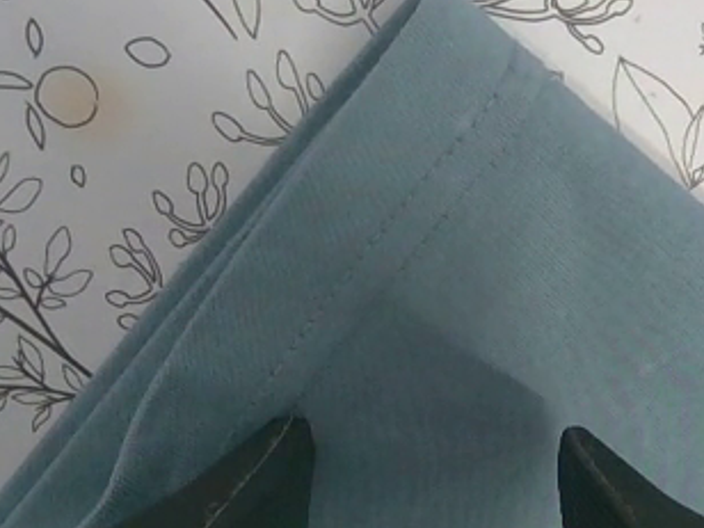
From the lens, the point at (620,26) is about 14.9cm away.
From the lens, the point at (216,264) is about 14.5cm away.
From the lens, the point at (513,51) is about 14.7cm away.
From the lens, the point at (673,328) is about 15.6cm away.
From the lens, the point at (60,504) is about 14.8cm away.
